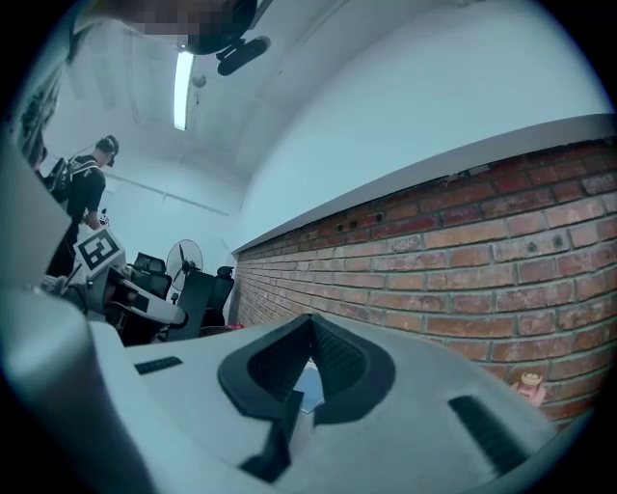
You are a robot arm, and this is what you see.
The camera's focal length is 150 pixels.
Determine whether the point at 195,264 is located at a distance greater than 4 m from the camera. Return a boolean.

False

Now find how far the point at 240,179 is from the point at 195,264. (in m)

Straight line: 1.872 m.

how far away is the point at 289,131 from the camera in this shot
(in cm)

The point at 289,131 sits about 139.9 cm away.

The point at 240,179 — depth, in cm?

I'd estimate 270.5 cm.

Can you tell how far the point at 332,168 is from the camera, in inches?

Looks like 22.9 in.

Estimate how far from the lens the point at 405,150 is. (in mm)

Estimated at 325 mm.

